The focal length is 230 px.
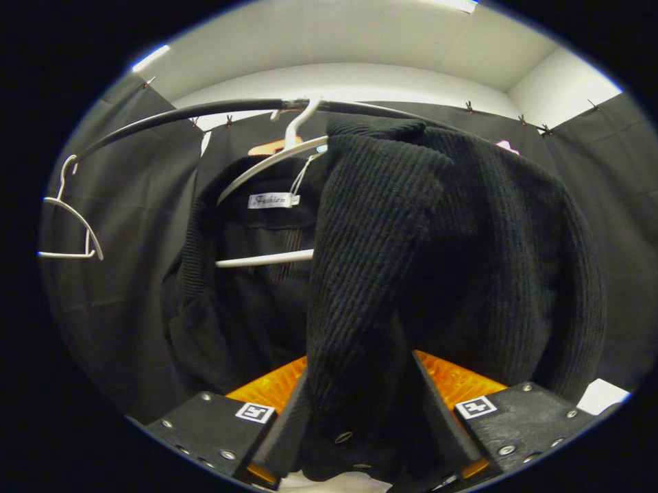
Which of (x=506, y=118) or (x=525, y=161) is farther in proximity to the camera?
(x=506, y=118)

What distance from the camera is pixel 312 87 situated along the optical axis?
3.691 feet

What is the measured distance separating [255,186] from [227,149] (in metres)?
1.13

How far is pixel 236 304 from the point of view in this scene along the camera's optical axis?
0.21 meters

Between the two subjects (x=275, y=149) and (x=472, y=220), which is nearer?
(x=472, y=220)

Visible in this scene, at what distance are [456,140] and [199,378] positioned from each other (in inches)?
12.50

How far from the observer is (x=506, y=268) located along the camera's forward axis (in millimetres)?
78

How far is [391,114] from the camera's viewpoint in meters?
0.21

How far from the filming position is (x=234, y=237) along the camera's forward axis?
8.57 inches

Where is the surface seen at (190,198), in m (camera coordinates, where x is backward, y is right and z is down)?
(-0.997, -0.759, -0.295)

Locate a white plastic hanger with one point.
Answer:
[271,159]

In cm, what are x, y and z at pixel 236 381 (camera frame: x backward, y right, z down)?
(-16.5, -9.8, 14.8)

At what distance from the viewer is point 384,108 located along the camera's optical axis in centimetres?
20.5

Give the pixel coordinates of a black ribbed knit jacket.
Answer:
(439, 226)

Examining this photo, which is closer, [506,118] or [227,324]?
[227,324]

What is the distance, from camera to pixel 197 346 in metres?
0.17

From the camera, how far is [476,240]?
90 mm

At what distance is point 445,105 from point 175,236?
5.152ft

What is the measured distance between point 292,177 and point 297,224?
54mm
